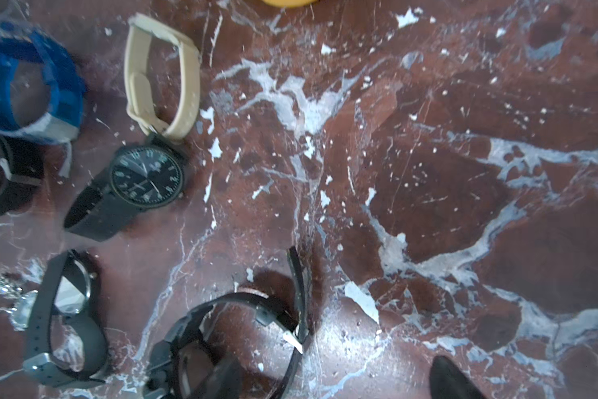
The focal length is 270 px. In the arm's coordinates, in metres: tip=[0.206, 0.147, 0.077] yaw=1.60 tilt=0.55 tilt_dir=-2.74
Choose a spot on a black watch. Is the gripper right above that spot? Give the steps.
Black watch: pixel (13, 173)
Where the gripper would land: (359, 308)
Error right in the image ≈ -0.251 m
Error up in the image ≈ 0.080 m
Image right, in the arm's axes = (cos(yaw), sin(yaw)) = (cos(1.60), sin(1.60)) = (-0.029, 1.000)
Image up, in the arm's axes = (-sin(yaw), cos(yaw)) = (-1.000, -0.029)
Move = error right × image right + error up × image up = -0.251 × (-0.029, 1.000) + 0.080 × (-1.000, -0.029) = (-0.073, -0.253) m
Goal = tip + move = (0.206, 0.147) + (-0.073, -0.253) = (0.133, -0.106) m
Distance to move = √((-0.073)² + (-0.253)²) = 0.263 m
Lined up (within 0.02 m)? 0.263 ≥ 0.02, so no
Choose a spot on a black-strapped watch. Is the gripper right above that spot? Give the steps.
Black-strapped watch: pixel (139, 184)
Where the gripper would land: (359, 308)
Error right in the image ≈ -0.136 m
Error up in the image ≈ 0.069 m
Image right, in the arm's axes = (cos(yaw), sin(yaw)) = (cos(1.60), sin(1.60)) = (-0.029, 1.000)
Image up, in the arm's axes = (-sin(yaw), cos(yaw)) = (-1.000, -0.029)
Move = error right × image right + error up × image up = -0.136 × (-0.029, 1.000) + 0.069 × (-1.000, -0.029) = (-0.065, -0.138) m
Goal = tip + move = (0.206, 0.147) + (-0.065, -0.138) = (0.141, 0.009) m
Distance to move = √((-0.065)² + (-0.138)²) = 0.153 m
Lined up (within 0.02 m)? 0.153 ≥ 0.02, so no
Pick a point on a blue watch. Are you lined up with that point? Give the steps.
Blue watch: pixel (10, 42)
Where the gripper would land: (359, 308)
Error right in the image ≈ -0.240 m
Error up in the image ≈ 0.163 m
Image right, in the arm's axes = (cos(yaw), sin(yaw)) = (cos(1.60), sin(1.60)) = (-0.029, 1.000)
Image up, in the arm's axes = (-sin(yaw), cos(yaw)) = (-1.000, -0.029)
Move = error right × image right + error up × image up = -0.240 × (-0.029, 1.000) + 0.163 × (-1.000, -0.029) = (-0.156, -0.245) m
Goal = tip + move = (0.206, 0.147) + (-0.156, -0.245) = (0.050, -0.098) m
Distance to move = √((-0.156)² + (-0.245)²) = 0.290 m
Lined up (within 0.02 m)? 0.290 ≥ 0.02, so no
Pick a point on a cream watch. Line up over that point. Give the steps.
Cream watch: pixel (144, 27)
Where the gripper would land: (359, 308)
Error right in the image ≈ -0.122 m
Error up in the image ≈ 0.154 m
Image right, in the arm's axes = (cos(yaw), sin(yaw)) = (cos(1.60), sin(1.60)) = (-0.029, 1.000)
Image up, in the arm's axes = (-sin(yaw), cos(yaw)) = (-1.000, -0.029)
Move = error right × image right + error up × image up = -0.122 × (-0.029, 1.000) + 0.154 × (-1.000, -0.029) = (-0.150, -0.126) m
Goal = tip + move = (0.206, 0.147) + (-0.150, -0.126) = (0.056, 0.021) m
Distance to move = √((-0.150)² + (-0.126)²) = 0.196 m
Already lined up (within 0.02 m)? 0.196 ≥ 0.02, so no
